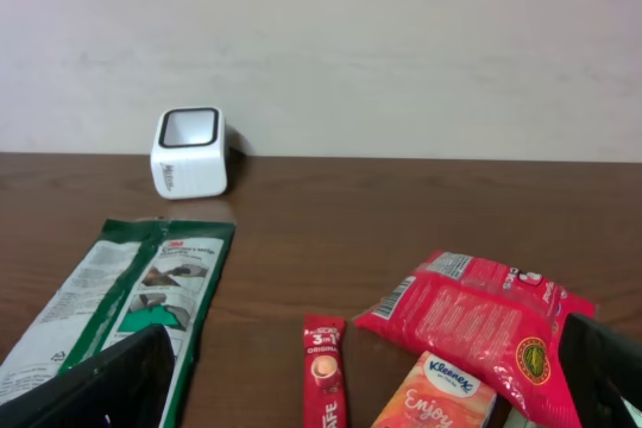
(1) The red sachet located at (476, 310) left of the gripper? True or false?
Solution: False.
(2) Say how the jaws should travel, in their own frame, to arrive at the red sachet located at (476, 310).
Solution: The fingertips will meet the red sachet located at (476, 310) after a gripper-frame move of 84 millimetres right, 107 millimetres down and 150 millimetres forward.
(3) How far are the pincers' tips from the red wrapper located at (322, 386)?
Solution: The red wrapper located at (322, 386) is 183 millimetres away.
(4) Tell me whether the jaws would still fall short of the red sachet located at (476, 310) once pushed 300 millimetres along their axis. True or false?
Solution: False.
